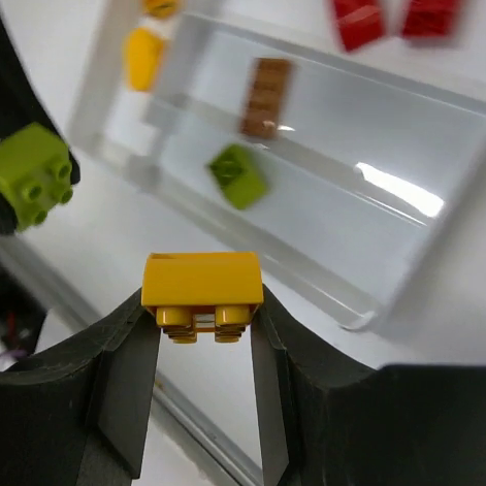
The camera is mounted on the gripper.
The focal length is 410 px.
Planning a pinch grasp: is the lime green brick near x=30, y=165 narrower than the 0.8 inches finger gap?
no
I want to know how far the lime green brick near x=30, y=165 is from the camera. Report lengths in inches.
about 6.3 inches
